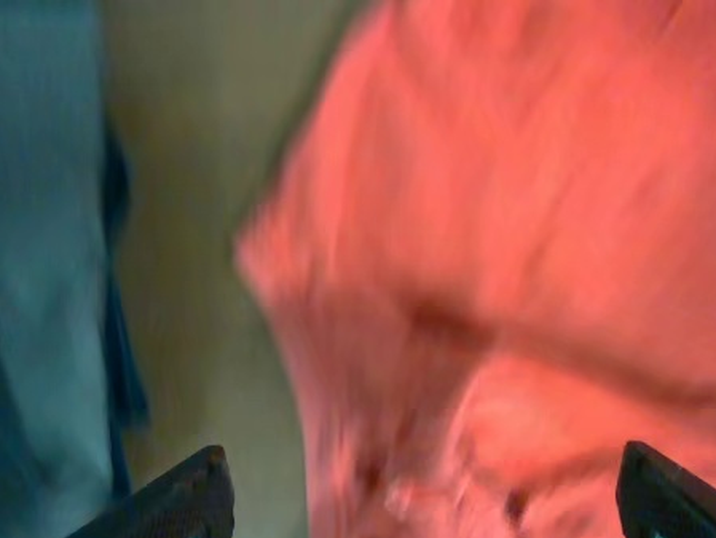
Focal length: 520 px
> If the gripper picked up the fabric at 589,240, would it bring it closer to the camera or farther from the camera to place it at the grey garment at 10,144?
closer
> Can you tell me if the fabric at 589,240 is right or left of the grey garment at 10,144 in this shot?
right
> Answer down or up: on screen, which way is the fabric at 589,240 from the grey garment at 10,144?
down
